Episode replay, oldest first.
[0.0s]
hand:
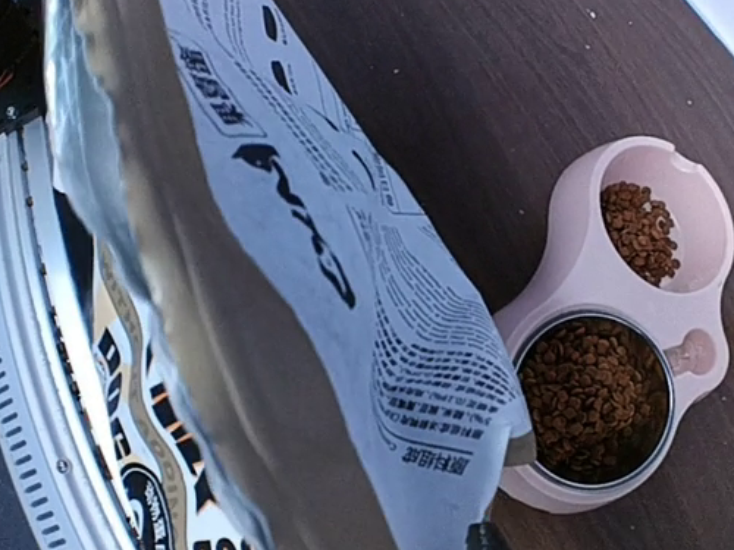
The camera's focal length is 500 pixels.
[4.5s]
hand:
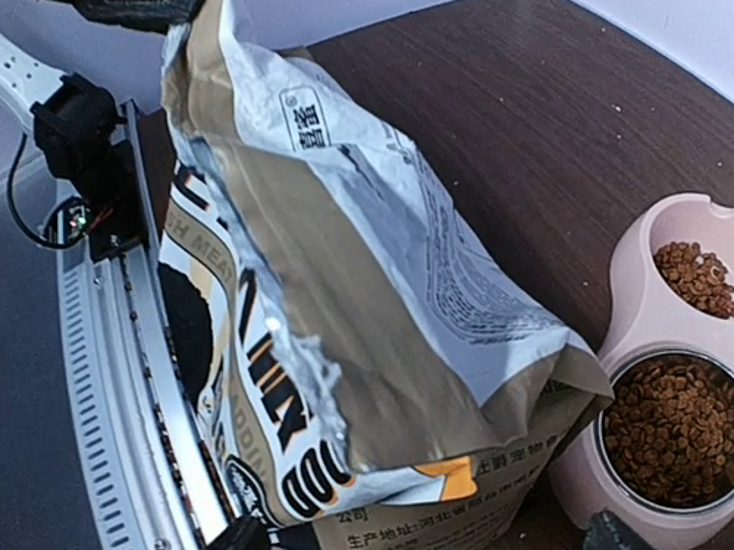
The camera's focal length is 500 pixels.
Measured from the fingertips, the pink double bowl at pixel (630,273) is 0.327 metres away.
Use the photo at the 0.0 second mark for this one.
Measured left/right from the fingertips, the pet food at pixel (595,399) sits 0.110 metres right.
